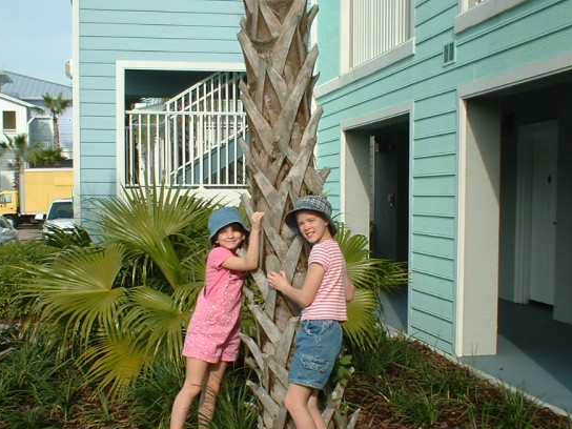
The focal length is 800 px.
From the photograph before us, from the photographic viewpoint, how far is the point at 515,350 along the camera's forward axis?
311 inches

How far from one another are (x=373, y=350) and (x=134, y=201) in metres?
2.42

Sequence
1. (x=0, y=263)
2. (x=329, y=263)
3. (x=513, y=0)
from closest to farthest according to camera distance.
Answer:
(x=329, y=263), (x=513, y=0), (x=0, y=263)

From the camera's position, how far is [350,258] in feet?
22.7

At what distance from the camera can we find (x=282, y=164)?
451 cm

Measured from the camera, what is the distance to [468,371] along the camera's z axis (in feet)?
21.5

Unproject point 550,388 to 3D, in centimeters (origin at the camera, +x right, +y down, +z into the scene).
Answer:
(215, 141, 643)

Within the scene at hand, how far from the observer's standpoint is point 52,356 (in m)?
6.73

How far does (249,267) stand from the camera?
15.0 ft

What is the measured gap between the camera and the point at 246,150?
4671 mm

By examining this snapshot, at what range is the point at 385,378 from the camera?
6.35 metres

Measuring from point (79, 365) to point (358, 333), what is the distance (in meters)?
2.22

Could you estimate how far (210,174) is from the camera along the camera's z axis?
13109mm

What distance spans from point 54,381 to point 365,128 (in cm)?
589

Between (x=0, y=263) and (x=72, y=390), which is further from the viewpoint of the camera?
(x=0, y=263)

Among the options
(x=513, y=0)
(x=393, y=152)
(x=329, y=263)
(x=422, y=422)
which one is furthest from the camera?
(x=393, y=152)

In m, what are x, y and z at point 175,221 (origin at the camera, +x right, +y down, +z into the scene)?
(-0.95, 0.06, 6.82)

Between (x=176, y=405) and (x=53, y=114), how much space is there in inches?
1983

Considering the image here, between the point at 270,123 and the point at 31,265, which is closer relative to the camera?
the point at 270,123

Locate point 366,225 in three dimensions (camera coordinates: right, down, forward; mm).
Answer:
(1120, 156, 11099)

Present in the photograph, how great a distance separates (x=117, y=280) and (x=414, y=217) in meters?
3.51

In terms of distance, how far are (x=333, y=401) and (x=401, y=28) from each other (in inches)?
235
